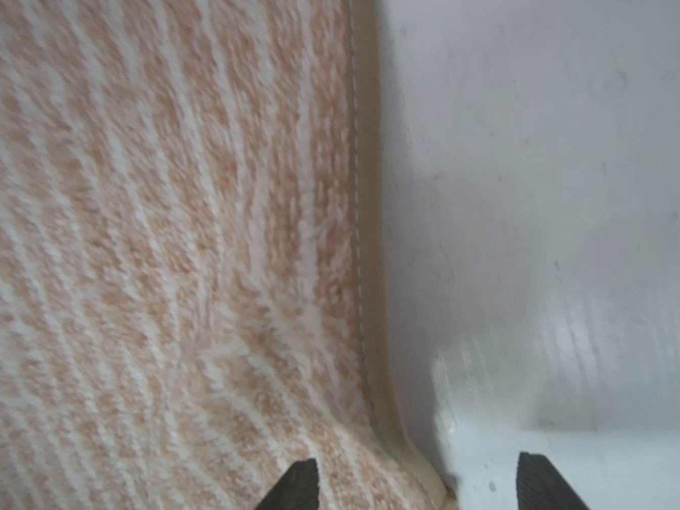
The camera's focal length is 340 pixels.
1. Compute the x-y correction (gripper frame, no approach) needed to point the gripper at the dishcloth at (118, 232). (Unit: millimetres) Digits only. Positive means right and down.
(-89, -51)
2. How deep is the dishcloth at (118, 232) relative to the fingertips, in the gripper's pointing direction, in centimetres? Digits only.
3.8
